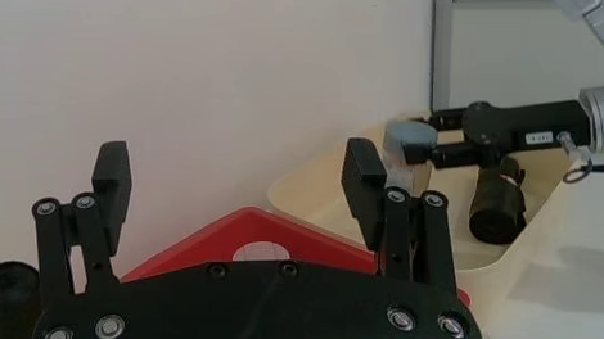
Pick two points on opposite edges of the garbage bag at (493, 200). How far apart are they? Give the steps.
Physical span ≈ 6.4 cm
Opposite edges: (472, 200), (524, 200)
Span in pixels = 524 − 472 = 52 px
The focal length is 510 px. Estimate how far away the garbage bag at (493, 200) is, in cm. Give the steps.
Depth = focal length × physical span ÷ span in pixels = 510 × 6.4 ÷ 52 = 62.8 cm
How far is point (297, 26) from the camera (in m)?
0.681
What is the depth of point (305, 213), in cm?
66.3
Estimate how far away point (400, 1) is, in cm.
89.8
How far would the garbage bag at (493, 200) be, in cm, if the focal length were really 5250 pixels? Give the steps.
Depth = focal length × physical span ÷ span in pixels = 5250 × 6.4 ÷ 52 = 646.2 cm
